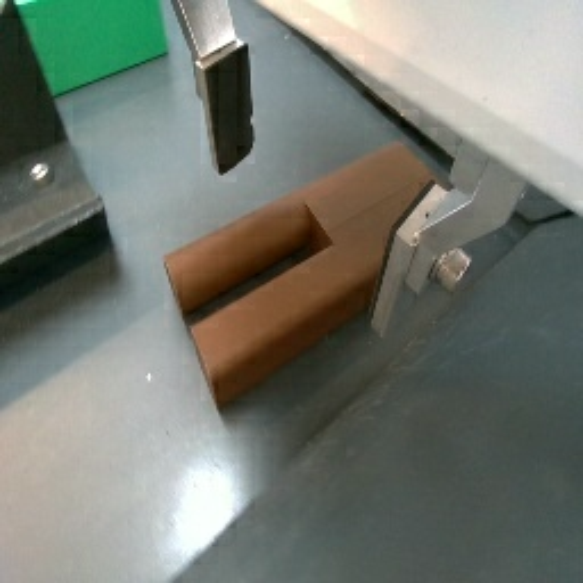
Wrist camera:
(1) In terms of distance from the camera, does the spot at pixel 237,58 exceed the spot at pixel 256,117?
Solution: nope
(2) The spot at pixel 176,408: more than 20 cm from the lens or not?
Solution: nope
(3) How far back from the lens is the spot at pixel 194,272 (cm)?
Solution: 17.3 cm
(4) From the camera, how far is the spot at pixel 367,365 (cm)?
Solution: 17.2 cm
(5) Compared with the spot at pixel 499,215, is the spot at pixel 42,388 farther from the camera?
Solution: yep
(6) What is the true 3D distance from the spot at pixel 237,58 to the spot at pixel 42,388 (cm)?
Solution: 14.1 cm
